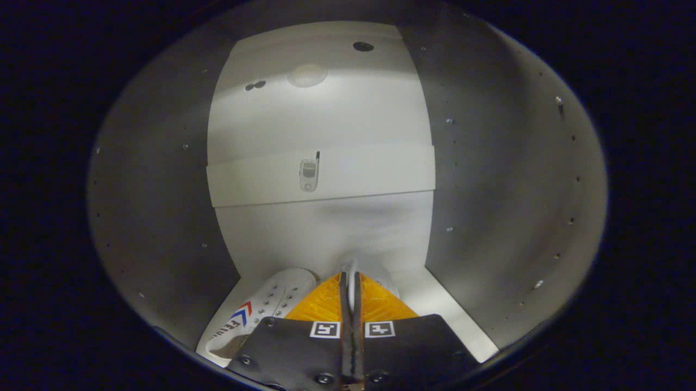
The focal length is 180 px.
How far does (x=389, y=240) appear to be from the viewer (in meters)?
0.26

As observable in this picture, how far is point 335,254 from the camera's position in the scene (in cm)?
25.7

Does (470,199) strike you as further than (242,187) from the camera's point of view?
No

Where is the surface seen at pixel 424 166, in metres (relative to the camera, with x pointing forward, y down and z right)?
(0.233, -0.058, 0.102)

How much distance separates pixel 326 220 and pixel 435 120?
222 mm

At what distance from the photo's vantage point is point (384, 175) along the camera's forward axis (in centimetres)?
23.3

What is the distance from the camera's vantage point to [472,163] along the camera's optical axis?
15.1 cm

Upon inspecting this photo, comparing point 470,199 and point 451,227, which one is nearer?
point 470,199

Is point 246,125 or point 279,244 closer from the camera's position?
point 246,125

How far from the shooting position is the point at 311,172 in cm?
22.4

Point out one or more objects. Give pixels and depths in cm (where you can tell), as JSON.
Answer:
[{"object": "shoe cabinet", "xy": [163, 217]}, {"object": "shelf", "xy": [370, 174], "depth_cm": 23.1}]

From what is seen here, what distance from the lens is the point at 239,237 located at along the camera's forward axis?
238mm

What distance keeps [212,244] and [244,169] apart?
144mm

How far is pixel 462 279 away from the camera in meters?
0.17

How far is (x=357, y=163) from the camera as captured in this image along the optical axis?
22.7cm

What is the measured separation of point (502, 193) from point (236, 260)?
0.38 metres

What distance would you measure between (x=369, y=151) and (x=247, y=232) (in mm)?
226

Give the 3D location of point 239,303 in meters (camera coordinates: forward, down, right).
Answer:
(0.188, 0.178, -0.173)
